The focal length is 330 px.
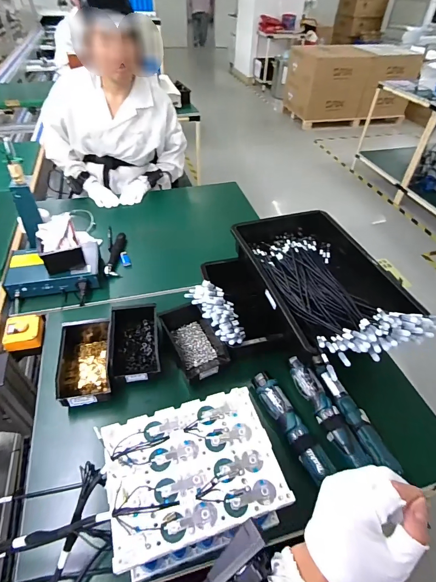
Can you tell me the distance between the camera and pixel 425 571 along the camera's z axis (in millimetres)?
1495

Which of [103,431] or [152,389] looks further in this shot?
[152,389]

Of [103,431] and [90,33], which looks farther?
[90,33]

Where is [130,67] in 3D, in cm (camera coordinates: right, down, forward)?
(-28.2, -72.2, 106.5)

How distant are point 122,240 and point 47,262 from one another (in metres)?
0.271

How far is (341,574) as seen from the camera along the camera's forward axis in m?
0.303

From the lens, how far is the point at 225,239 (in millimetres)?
1138

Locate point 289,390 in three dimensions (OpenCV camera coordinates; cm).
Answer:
(15.3, 21.2, 70.4)

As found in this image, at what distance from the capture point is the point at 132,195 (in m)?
1.284

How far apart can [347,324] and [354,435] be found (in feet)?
0.693

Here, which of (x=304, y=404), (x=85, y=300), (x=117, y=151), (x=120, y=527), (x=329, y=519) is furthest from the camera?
(x=117, y=151)

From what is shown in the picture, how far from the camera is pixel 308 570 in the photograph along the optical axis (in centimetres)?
31.9

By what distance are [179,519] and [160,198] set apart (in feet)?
3.731

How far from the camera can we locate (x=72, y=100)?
109.5 centimetres

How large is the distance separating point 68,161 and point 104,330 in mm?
806

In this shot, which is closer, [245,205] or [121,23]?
[121,23]

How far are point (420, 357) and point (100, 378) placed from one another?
6.231 ft

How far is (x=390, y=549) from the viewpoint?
28.8 cm

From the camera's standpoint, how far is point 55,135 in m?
1.219

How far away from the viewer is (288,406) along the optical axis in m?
0.651

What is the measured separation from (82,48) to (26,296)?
76.9 cm

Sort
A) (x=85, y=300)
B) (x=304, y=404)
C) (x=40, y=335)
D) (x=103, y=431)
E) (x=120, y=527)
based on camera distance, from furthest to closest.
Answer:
1. (x=85, y=300)
2. (x=40, y=335)
3. (x=304, y=404)
4. (x=103, y=431)
5. (x=120, y=527)

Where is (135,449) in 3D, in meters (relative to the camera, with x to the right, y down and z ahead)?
(-0.120, 0.231, 0.475)
